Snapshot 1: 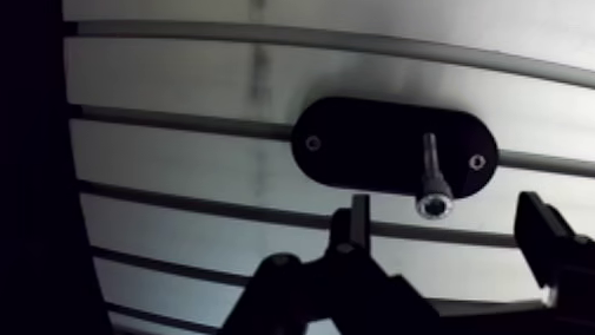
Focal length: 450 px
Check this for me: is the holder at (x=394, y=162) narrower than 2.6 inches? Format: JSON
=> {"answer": true}
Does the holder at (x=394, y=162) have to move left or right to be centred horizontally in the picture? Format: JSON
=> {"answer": "left"}
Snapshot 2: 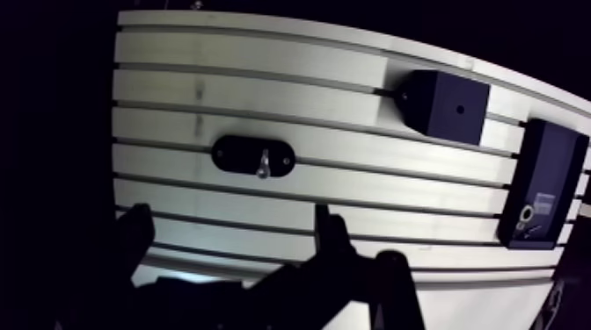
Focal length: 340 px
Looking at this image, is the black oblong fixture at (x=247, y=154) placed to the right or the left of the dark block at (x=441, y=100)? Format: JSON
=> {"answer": "left"}
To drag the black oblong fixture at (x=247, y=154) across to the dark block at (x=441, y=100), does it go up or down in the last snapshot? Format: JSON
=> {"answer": "up"}
